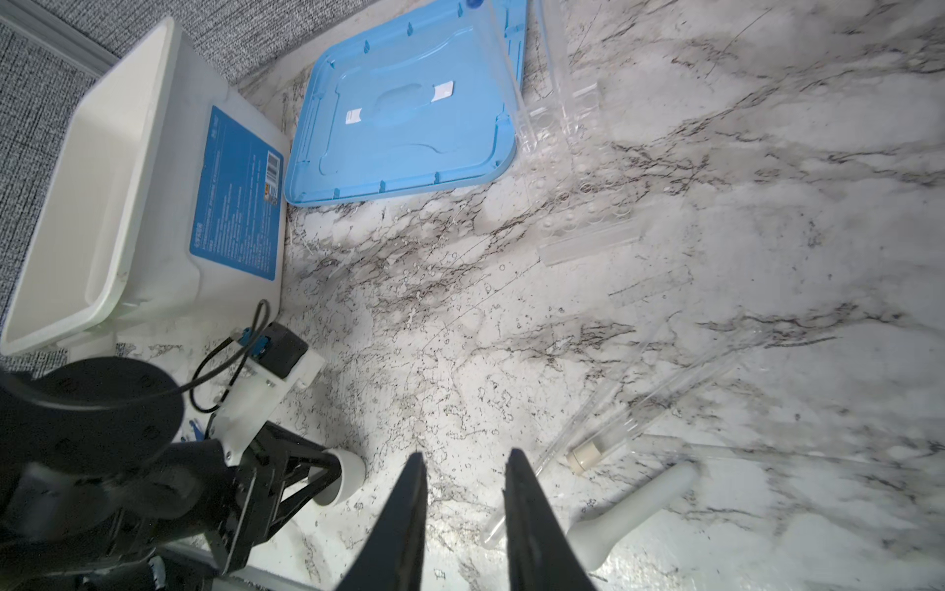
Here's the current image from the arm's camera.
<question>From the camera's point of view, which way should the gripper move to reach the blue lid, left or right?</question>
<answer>Left.</answer>
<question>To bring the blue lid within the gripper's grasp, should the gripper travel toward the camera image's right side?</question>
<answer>No.</answer>
